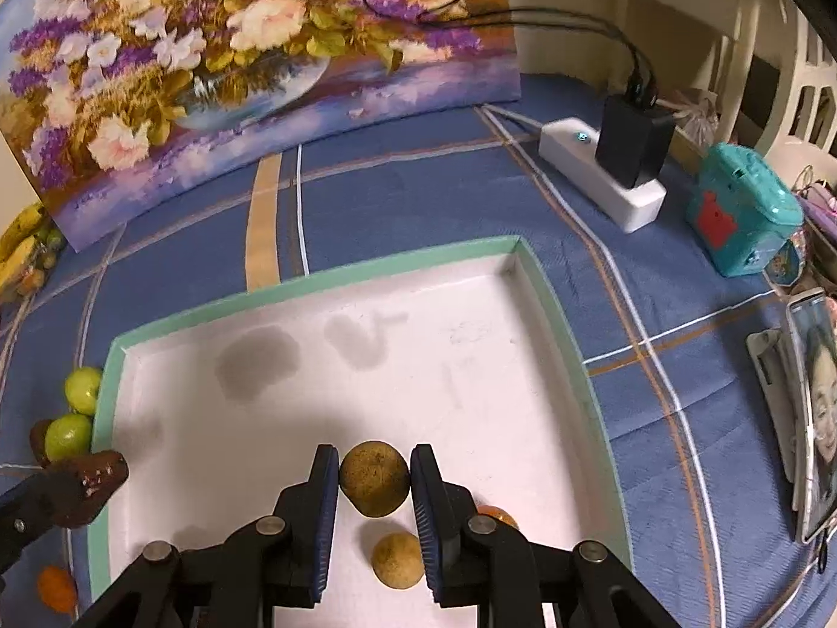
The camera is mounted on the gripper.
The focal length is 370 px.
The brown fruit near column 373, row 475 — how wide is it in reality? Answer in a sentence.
From the image, the width of the brown fruit near column 373, row 475 is estimated at 2.2 centimetres.
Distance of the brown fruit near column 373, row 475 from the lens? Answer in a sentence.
Along the camera's viewing axis, the brown fruit near column 373, row 475 is 11.2 centimetres out.
